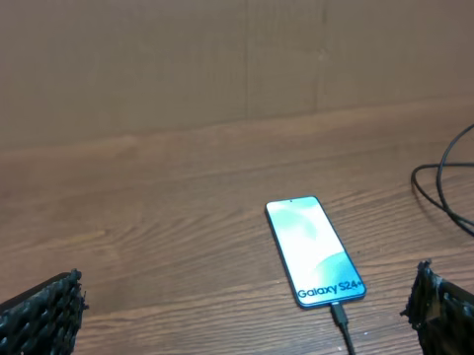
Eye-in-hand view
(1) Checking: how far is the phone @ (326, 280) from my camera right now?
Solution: 13.6 in
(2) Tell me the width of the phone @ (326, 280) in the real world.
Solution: 2.9 in
